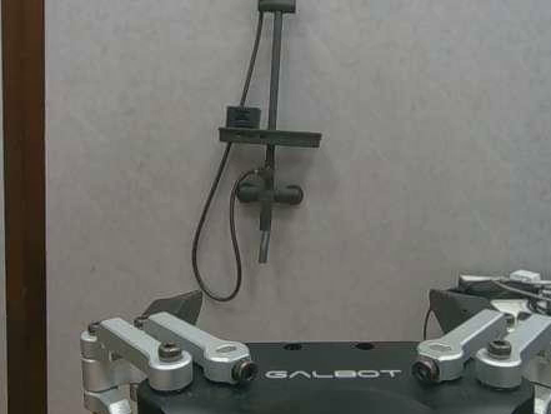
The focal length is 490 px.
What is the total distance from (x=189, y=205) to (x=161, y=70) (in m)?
0.410

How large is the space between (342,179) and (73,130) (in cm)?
82.8

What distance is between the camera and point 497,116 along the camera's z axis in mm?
1407

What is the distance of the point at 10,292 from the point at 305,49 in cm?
103.5

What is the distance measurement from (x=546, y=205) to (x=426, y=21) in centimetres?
65.0

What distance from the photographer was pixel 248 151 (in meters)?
1.463

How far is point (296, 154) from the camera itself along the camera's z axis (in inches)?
57.55

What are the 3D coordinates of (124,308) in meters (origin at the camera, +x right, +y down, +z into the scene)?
(-0.469, 0.314, 1.559)

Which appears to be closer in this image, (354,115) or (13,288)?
(13,288)

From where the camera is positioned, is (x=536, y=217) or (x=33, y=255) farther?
(x=536, y=217)

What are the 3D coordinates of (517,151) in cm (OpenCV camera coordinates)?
(71.6, -16.2, 141.7)

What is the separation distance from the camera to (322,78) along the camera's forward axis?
4.683 ft

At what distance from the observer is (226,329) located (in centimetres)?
154.8

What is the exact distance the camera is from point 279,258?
150.8 cm

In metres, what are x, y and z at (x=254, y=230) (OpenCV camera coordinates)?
(-0.062, 0.071, 1.498)

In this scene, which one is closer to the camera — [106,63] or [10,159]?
[10,159]

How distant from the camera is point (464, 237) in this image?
1462mm

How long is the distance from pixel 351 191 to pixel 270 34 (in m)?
0.521

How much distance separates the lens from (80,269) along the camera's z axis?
61.18 inches

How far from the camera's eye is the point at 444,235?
146.5 centimetres

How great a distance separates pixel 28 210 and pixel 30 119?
12.2cm
